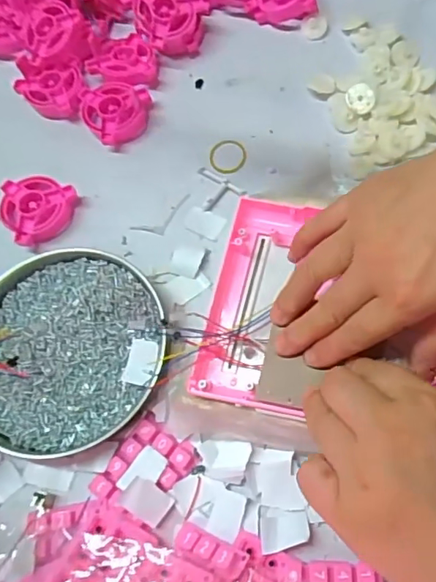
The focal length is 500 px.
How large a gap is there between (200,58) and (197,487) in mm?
345

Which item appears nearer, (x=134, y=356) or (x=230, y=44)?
(x=134, y=356)

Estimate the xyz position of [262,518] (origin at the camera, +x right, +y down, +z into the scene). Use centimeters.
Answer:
(3.0, 13.9, 30.3)

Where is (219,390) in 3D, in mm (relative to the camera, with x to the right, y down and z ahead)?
(5, 61, 310)

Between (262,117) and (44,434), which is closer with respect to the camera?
(44,434)

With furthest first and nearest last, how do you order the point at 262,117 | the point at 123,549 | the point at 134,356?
the point at 262,117 > the point at 134,356 > the point at 123,549

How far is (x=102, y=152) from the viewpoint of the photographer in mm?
436

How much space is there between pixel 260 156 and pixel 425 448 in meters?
0.277

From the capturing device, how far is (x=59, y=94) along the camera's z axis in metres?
0.446

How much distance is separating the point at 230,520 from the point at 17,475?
0.469ft

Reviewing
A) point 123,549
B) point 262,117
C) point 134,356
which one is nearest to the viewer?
point 123,549

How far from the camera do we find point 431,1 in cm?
41.7

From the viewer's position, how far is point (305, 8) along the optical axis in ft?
1.381

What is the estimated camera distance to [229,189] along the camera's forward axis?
395mm

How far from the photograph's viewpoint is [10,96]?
46.5 centimetres

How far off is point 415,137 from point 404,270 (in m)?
0.189

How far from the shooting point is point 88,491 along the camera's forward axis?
1.120 ft

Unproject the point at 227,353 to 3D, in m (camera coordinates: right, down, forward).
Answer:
(0.009, 0.040, 0.318)

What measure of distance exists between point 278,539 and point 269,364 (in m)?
0.104

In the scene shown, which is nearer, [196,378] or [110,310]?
[196,378]

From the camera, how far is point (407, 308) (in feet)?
0.753

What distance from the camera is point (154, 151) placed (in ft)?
1.395
